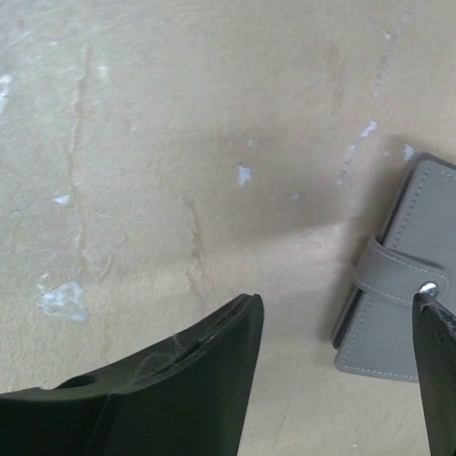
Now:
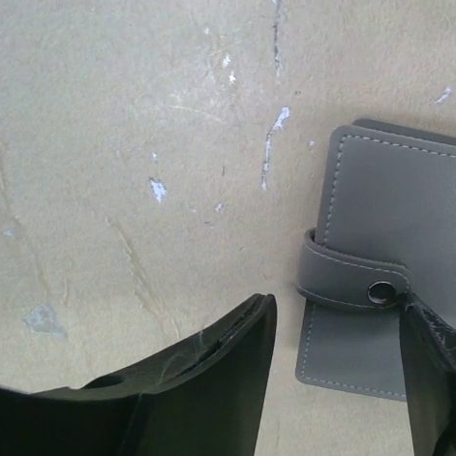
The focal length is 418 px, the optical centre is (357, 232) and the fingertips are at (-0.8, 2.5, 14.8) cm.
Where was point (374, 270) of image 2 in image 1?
[427, 272]
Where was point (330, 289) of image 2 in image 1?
[387, 285]
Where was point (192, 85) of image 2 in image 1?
[304, 88]
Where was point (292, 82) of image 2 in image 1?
[384, 103]
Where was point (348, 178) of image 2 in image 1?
[422, 202]
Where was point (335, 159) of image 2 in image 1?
[418, 185]
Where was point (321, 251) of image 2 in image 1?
[387, 253]
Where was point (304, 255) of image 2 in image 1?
[368, 252]
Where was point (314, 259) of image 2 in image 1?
[378, 259]
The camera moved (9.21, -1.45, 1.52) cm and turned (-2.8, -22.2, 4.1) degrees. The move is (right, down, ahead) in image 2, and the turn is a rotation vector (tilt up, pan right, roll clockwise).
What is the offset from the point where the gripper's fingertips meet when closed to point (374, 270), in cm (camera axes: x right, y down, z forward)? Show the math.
In image 1: (427, 272)
Lens distortion: small
Corrected for the turn = (427, 272) rotated by (2.8, 22.2, -4.1) degrees = (617, 244)
Disparity in x = 617 - 374 = 243 px
Pixels from centre = 617 - 357 = 260 px
Depth = (focal length * move right - pixels from centre * move ahead) / disparity = (418 * 9.21 - 260 * 1.52) / 243 = (3849.78 - 395.2) / 243 = 3454.58 / 243 = 14.2 cm
Right of the camera = (x - centre x) * depth / focal length = (374 - 357) * 14.2 / 418 = 0.6 cm
Down from the camera = (y - centre y) * depth / focal length = (270 - 232) * 14.2 / 418 = 1.3 cm
Offset = (right, down, depth) - fingertips = (0.6, 1.3, 14.2) - (-0.8, 2.5, 14.8) = (1.4, -1.2, -0.6) cm
If I closed now, would that point be between the fingertips? maybe
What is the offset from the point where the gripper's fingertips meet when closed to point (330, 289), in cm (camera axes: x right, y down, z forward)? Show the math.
In image 1: (387, 285)
Lens distortion: small
Corrected for the turn = (387, 285) rotated by (2.8, 22.2, -4.1) degrees = (566, 260)
Disparity in x = 566 - 330 = 236 px
Pixels from centre = 566 - 357 = 209 px
Depth = (focal length * move right - pixels from centre * move ahead) / disparity = (418 * 9.21 - 209 * 1.52) / 236 = (3849.78 - 317.68) / 236 = 3532.1 / 236 = 15.0 cm
Right of the camera = (x - centre x) * depth / focal length = (330 - 357) * 15.0 / 418 = -1.0 cm
Down from the camera = (y - centre y) * depth / focal length = (289 - 232) * 15.0 / 418 = 2.0 cm
Offset = (right, down, depth) - fingertips = (-1.0, 2.0, 15.0) - (-0.8, 2.5, 14.8) = (-0.2, -0.5, 0.2) cm
If I closed now, would that point be between the fingertips? yes
